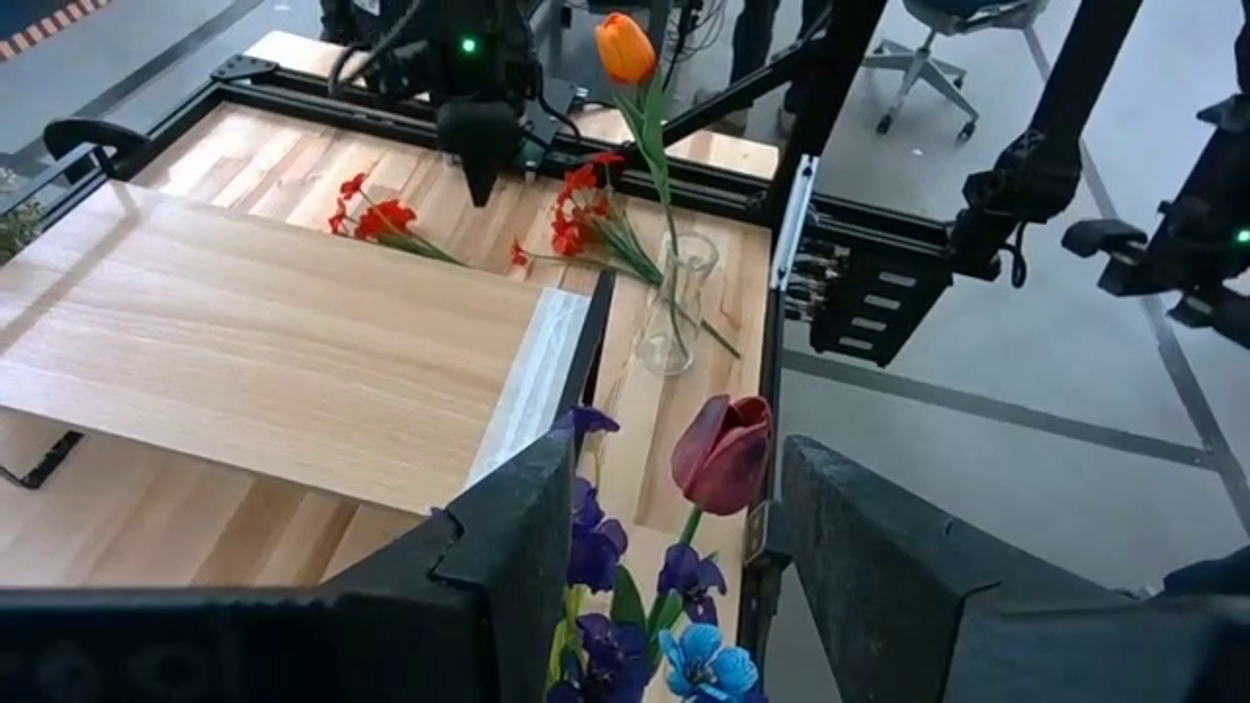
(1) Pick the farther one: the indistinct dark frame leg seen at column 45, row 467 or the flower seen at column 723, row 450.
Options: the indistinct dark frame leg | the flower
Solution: the indistinct dark frame leg
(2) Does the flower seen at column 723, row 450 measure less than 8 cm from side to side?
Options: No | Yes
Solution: Yes
